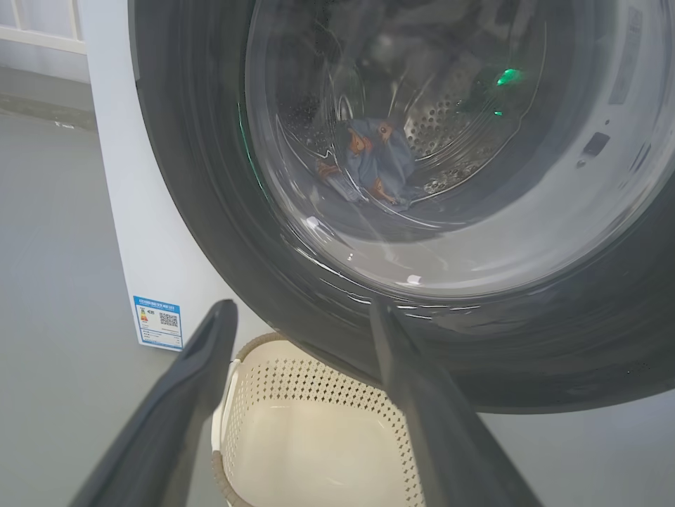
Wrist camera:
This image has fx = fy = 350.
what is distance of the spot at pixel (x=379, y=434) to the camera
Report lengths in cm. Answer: 54.3
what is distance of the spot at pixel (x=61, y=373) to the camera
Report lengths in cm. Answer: 47.5
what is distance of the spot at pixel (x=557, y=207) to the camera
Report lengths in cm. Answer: 37.6
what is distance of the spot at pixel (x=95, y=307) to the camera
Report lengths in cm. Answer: 57.2
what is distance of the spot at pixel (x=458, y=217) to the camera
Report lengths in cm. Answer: 39.5
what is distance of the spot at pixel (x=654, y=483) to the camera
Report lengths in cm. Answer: 55.9
